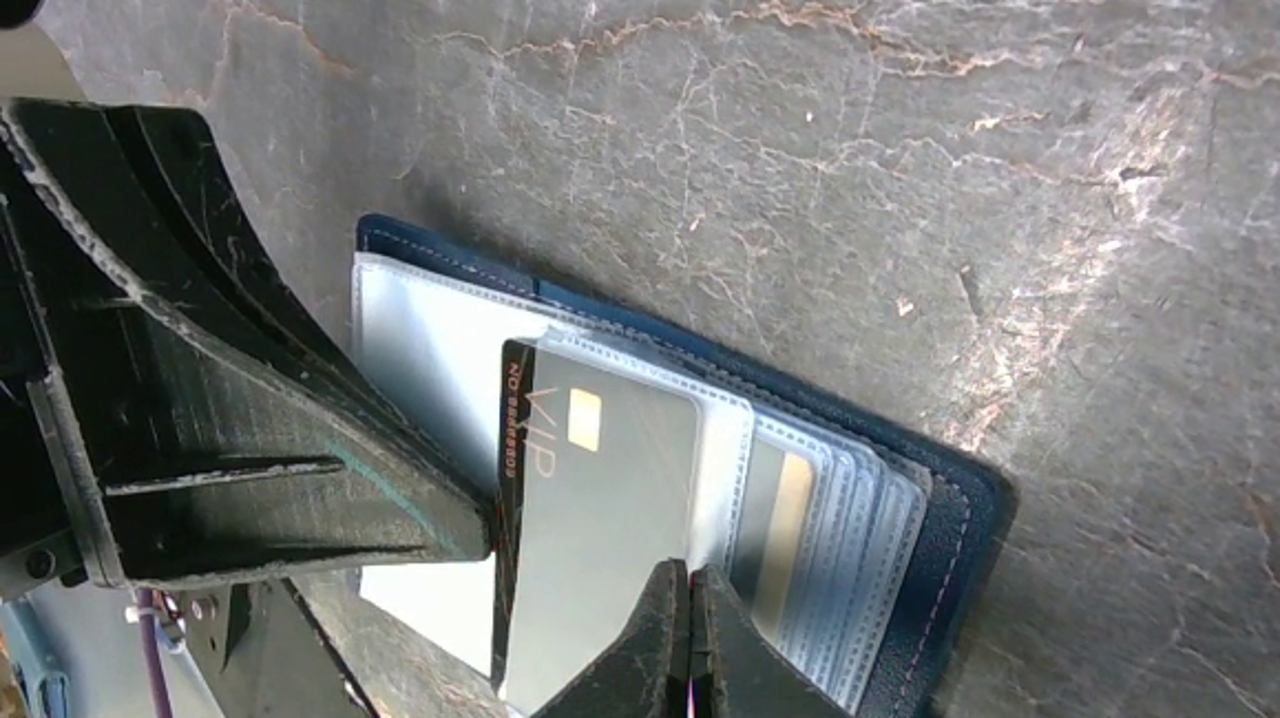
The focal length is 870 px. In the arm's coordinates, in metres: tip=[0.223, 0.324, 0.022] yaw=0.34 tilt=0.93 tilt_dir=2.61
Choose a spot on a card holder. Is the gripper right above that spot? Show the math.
Card holder: pixel (969, 509)
Spot straight below the gripper: (748, 559)
Offset right in the image ≈ 0.044 m
Offset up in the image ≈ 0.017 m
Image right, in the arm's axes = (cos(yaw), sin(yaw)) = (cos(0.34), sin(0.34)) = (0.943, 0.333)
Image up, in the arm's axes = (-sin(yaw), cos(yaw)) = (-0.333, 0.943)
Move = offset right × image right + offset up × image up = 0.044 × (0.943, 0.333) + 0.017 × (-0.333, 0.943) = (0.036, 0.031) m
Goal = tip + move = (0.223, 0.324) + (0.036, 0.031) = (0.259, 0.355) m
Distance to move = √(0.036² + 0.031²) = 0.048 m
Lined up (within 0.02 m)? 0.048 ≥ 0.02, so no
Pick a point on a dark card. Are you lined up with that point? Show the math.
Dark card: pixel (597, 442)
Spot straight below the gripper: (748, 559)
Offset right in the image ≈ -0.026 m
Offset up in the image ≈ 0.021 m
Image right, in the arm's axes = (cos(yaw), sin(yaw)) = (cos(0.34), sin(0.34)) = (0.943, 0.333)
Image up, in the arm's axes = (-sin(yaw), cos(yaw)) = (-0.333, 0.943)
Move = offset right × image right + offset up × image up = -0.026 × (0.943, 0.333) + 0.021 × (-0.333, 0.943) = (-0.032, 0.011) m
Goal = tip + move = (0.223, 0.324) + (-0.032, 0.011) = (0.191, 0.335) m
Distance to move = √((-0.032)² + 0.011²) = 0.034 m
Lined up (within 0.02 m)? 0.034 ≥ 0.02, so no
